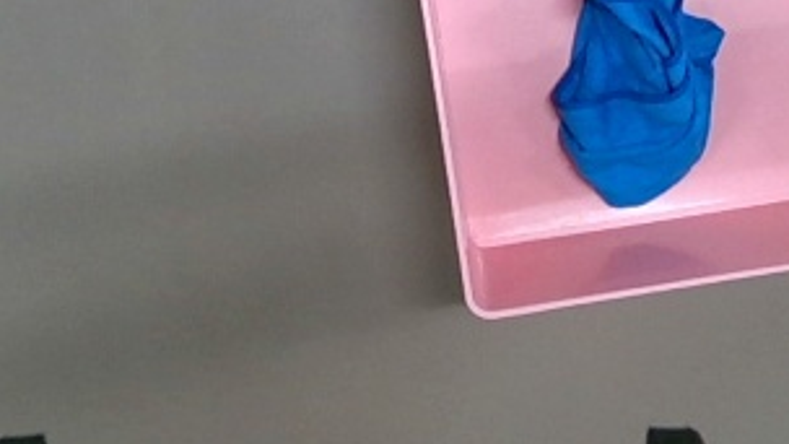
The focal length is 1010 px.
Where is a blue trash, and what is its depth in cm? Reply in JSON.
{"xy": [637, 84], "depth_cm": 61.7}
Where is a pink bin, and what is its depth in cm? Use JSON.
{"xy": [720, 266], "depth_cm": 58.1}
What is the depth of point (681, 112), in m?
0.619
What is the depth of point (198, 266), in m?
0.654
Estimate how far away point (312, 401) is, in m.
0.667
